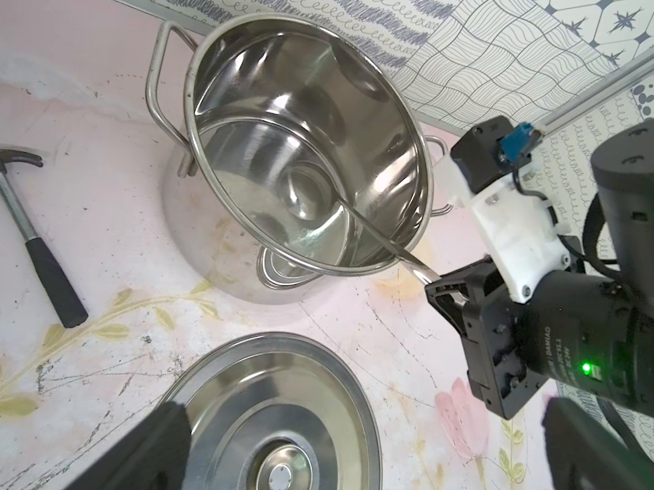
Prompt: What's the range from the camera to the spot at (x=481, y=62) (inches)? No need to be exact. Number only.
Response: 25

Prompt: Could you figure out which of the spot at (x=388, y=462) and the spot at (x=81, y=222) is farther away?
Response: spot at (x=388, y=462)

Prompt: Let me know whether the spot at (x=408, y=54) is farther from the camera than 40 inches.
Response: no

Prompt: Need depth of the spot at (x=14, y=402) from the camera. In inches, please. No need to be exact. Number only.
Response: 13

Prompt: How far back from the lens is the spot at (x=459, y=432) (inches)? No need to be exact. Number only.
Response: 21

